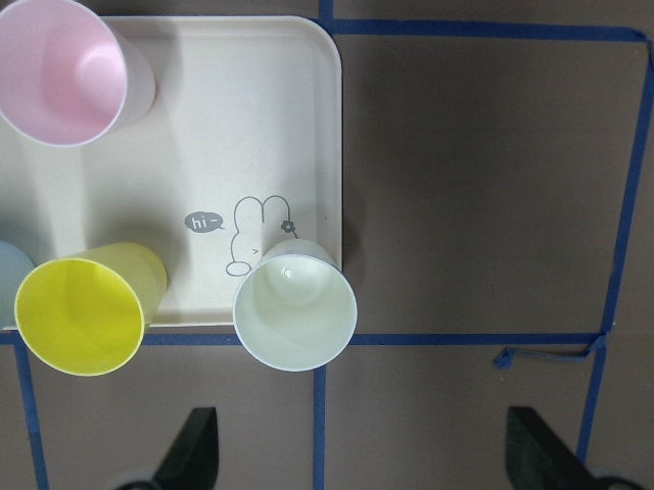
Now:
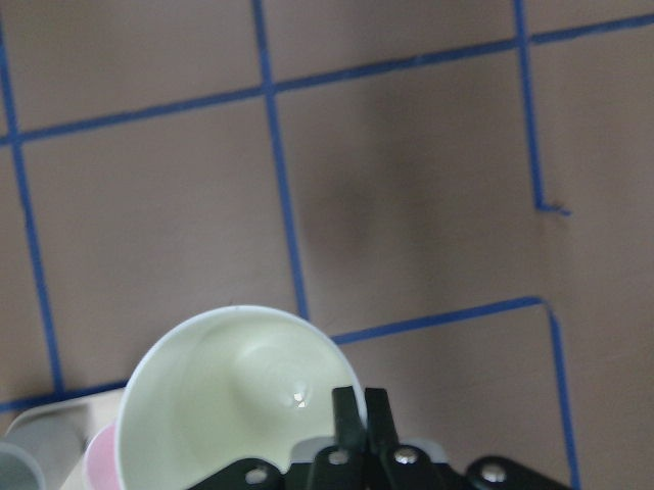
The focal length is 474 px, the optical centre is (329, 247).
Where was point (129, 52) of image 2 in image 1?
out of view
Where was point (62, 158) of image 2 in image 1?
out of view
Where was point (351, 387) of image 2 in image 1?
on the gripper
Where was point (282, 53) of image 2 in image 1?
out of view
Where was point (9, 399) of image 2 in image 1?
out of view
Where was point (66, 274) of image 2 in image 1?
out of view
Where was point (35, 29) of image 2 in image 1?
out of view
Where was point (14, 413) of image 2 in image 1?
out of view
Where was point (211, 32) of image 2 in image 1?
out of view
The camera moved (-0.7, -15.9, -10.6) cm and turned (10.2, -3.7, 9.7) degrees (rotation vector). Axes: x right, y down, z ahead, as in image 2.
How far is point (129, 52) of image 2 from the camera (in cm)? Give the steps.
Match in image 1: out of view, so can't triangulate
Depth ≈ 43.2 cm
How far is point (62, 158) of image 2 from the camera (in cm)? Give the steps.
Match in image 1: out of view, so can't triangulate
Depth ≈ 43.9 cm
